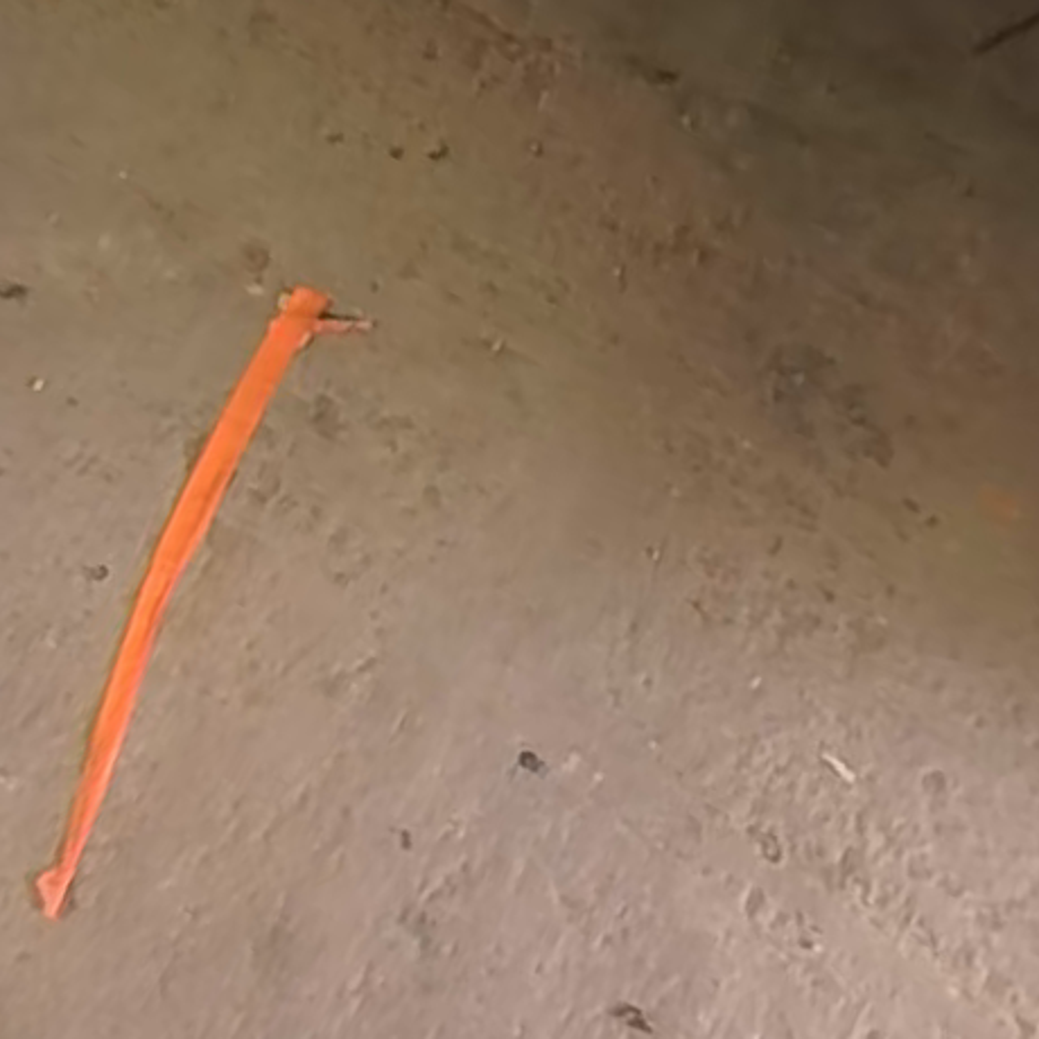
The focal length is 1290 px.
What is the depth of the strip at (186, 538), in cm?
64.0
